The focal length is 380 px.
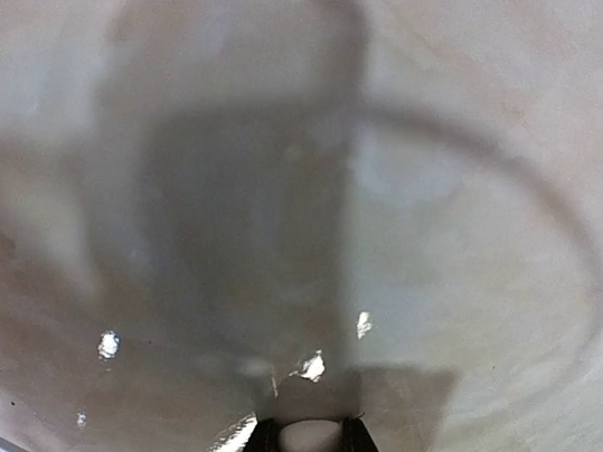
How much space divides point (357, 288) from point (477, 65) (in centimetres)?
4.6

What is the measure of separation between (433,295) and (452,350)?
0.020m

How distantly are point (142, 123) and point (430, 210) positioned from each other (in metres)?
0.051

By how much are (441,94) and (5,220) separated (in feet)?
0.277

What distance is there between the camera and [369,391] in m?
0.088

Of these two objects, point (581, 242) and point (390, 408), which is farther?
point (390, 408)

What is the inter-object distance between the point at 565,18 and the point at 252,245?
70mm

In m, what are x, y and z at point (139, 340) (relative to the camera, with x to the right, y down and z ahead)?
(-0.036, 0.025, 0.076)

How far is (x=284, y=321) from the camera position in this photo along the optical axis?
7.5cm

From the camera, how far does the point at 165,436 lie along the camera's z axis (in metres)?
0.095

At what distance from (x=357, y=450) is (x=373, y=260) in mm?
44

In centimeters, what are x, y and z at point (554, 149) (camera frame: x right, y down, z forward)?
(4.8, -1.5, 6.1)

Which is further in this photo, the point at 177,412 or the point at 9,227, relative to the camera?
the point at 177,412

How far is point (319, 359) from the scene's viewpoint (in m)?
0.081

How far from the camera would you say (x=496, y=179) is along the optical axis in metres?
0.063

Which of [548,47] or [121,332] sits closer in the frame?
[548,47]

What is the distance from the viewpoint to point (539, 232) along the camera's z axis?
0.069 m

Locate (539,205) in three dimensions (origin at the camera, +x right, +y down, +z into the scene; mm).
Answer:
(48, -5, 66)

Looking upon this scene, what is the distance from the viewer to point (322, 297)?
2.87 inches

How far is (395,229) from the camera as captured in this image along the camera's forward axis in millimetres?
67

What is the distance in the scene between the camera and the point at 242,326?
0.075 meters
